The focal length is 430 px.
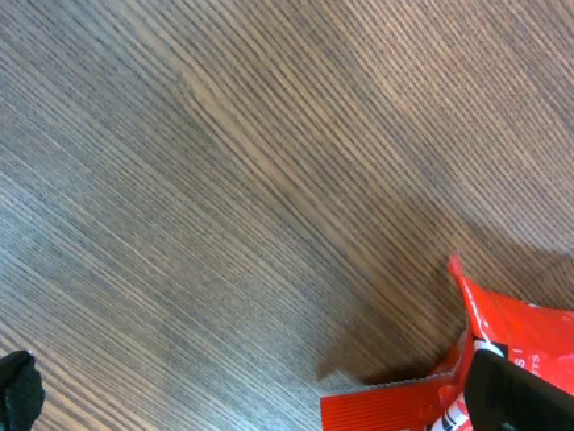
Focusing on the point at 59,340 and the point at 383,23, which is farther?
the point at 59,340

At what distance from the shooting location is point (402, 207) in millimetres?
179

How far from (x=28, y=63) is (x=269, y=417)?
18.2 cm

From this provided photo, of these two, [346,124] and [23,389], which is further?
[346,124]

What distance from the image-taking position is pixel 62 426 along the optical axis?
19.4 cm

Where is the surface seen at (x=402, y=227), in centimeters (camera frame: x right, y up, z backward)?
(4.7, -0.5, -18.2)

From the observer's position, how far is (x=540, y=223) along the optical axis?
7.37 inches

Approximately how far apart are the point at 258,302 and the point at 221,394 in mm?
51

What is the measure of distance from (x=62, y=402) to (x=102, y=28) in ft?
0.541

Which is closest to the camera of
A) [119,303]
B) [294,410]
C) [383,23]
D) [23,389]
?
[23,389]

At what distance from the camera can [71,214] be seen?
0.545 ft

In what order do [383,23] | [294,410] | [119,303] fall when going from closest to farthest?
1. [383,23]
2. [119,303]
3. [294,410]

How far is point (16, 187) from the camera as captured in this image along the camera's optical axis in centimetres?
16.1

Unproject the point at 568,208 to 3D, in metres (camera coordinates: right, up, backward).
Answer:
(0.117, 0.003, -0.187)

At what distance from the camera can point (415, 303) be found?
0.192 m

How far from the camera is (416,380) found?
20.4cm

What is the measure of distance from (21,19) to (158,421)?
7.06 inches

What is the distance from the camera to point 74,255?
0.171 m

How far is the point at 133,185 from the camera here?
0.165m

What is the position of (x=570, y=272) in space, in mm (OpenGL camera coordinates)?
(124, -25, -195)

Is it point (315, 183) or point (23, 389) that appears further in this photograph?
point (315, 183)

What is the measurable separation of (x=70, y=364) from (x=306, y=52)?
6.58 inches

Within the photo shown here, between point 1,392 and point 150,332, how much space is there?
10.8cm
